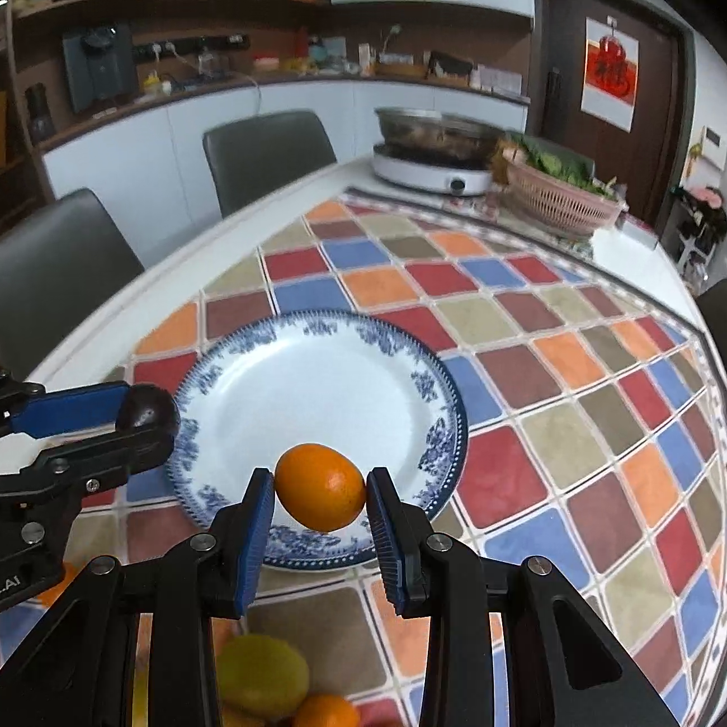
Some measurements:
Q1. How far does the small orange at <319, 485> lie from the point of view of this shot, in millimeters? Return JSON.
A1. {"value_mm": 115}

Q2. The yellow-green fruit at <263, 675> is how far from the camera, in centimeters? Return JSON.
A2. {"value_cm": 11.2}

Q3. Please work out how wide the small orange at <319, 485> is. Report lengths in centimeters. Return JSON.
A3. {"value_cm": 3.5}

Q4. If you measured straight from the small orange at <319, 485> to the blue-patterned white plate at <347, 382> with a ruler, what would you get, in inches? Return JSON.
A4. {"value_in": 6.3}

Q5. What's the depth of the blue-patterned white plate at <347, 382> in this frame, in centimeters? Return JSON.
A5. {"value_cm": 26.8}

